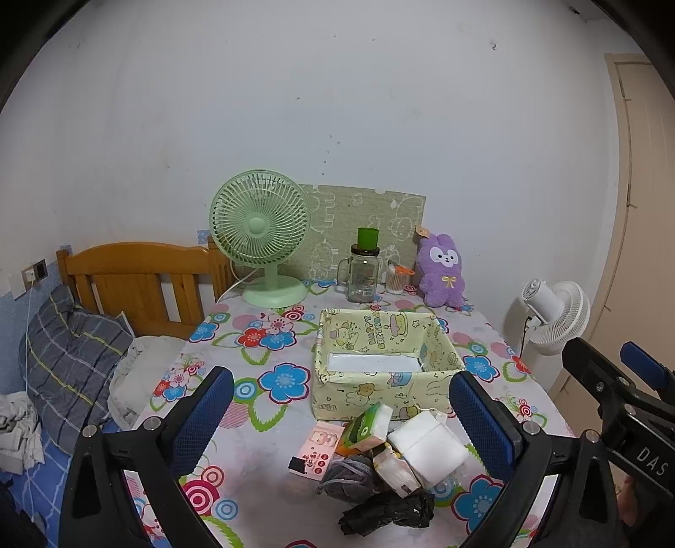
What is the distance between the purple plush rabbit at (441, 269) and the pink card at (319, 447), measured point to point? 55.0 centimeters
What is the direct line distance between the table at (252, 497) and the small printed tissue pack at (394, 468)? 16.4 centimeters
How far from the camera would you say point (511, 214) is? 71.8 centimeters
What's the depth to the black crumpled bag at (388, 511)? 18.0 centimeters
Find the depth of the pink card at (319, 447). 28.3 centimeters
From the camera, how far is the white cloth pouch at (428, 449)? 24.9 centimeters
